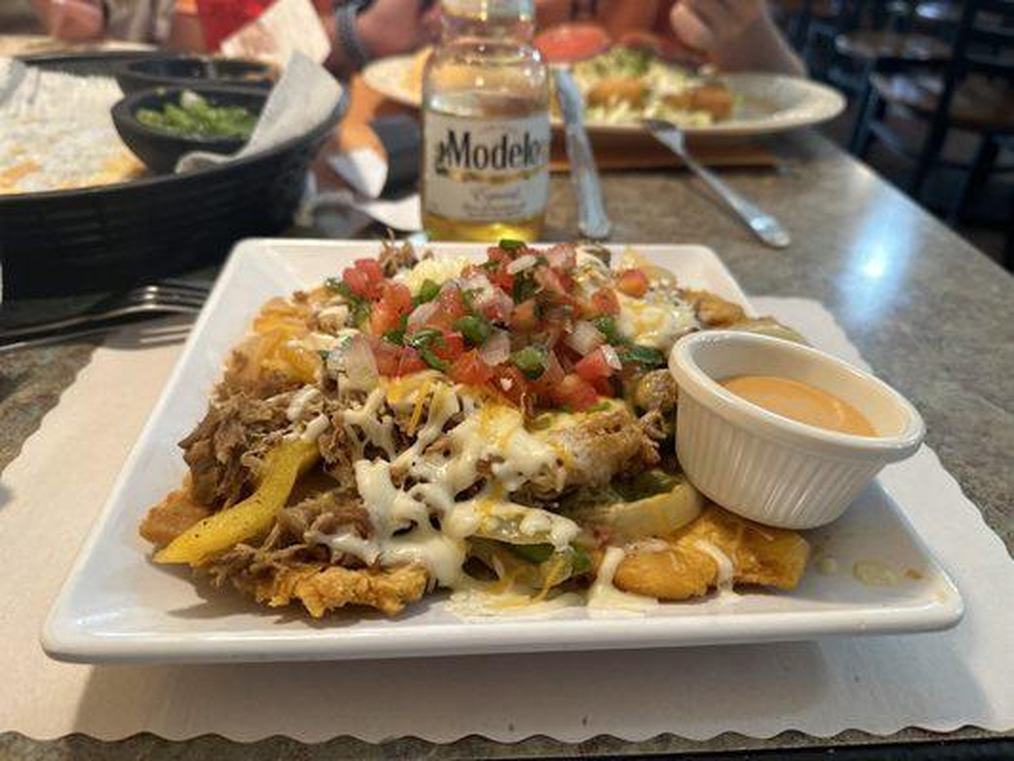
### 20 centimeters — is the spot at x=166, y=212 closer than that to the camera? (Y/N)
N

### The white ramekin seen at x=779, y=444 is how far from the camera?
The depth is 32 centimeters.

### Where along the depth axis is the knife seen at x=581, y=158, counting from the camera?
The depth is 63 centimeters.

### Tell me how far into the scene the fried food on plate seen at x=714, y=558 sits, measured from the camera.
Roughly 33 centimeters from the viewpoint.

